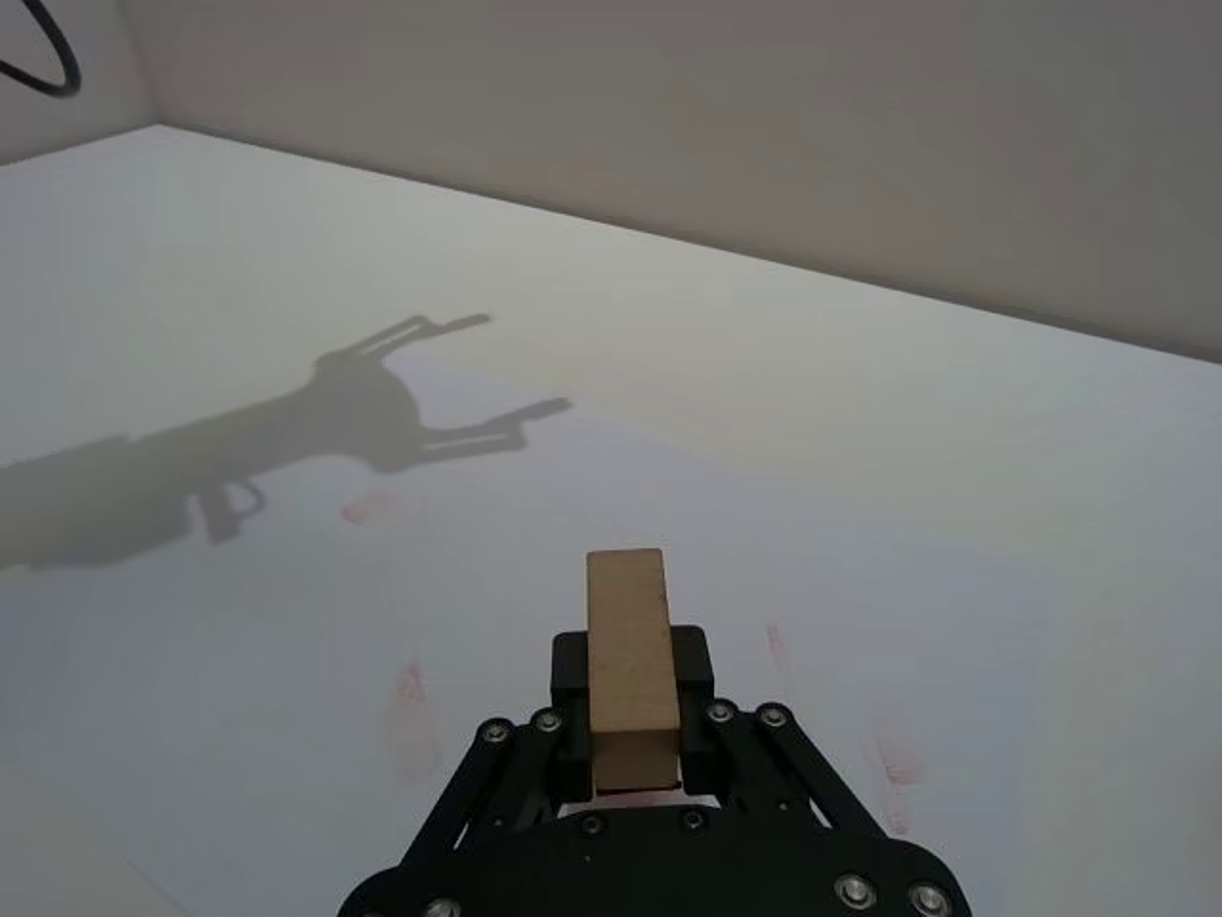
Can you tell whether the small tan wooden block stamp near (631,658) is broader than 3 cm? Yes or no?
no

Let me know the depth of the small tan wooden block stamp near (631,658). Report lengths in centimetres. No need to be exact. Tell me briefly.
Approximately 16 cm.

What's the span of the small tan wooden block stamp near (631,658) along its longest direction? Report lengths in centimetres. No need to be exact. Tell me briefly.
It's about 5 cm long.

